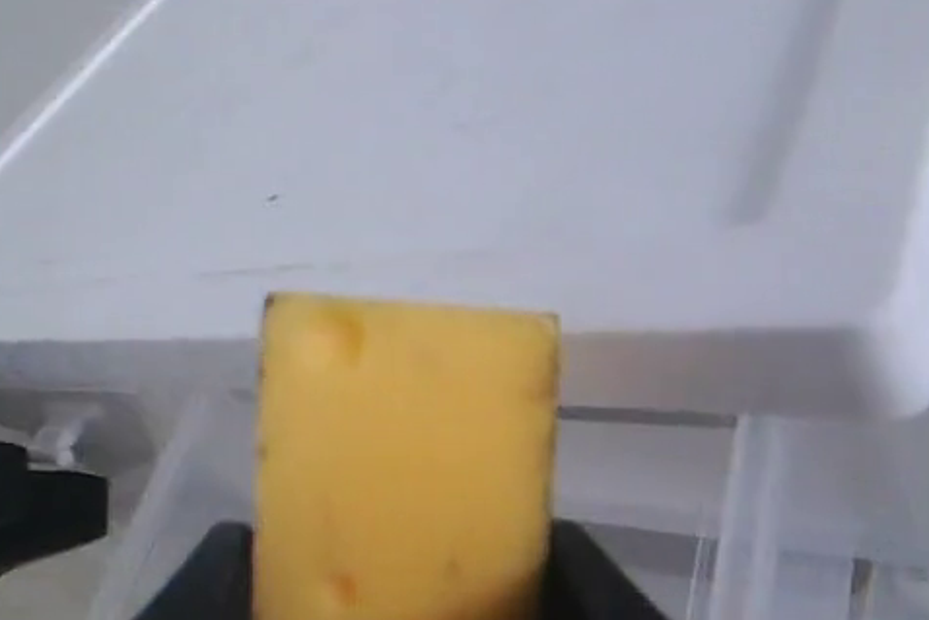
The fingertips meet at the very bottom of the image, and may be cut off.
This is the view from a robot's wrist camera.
The sponge located at column 403, row 496 sits 10.1 cm from the camera.
To face the sponge located at column 403, row 496 head-on, the hand should translate 0.0 cm right and 2.1 cm up.
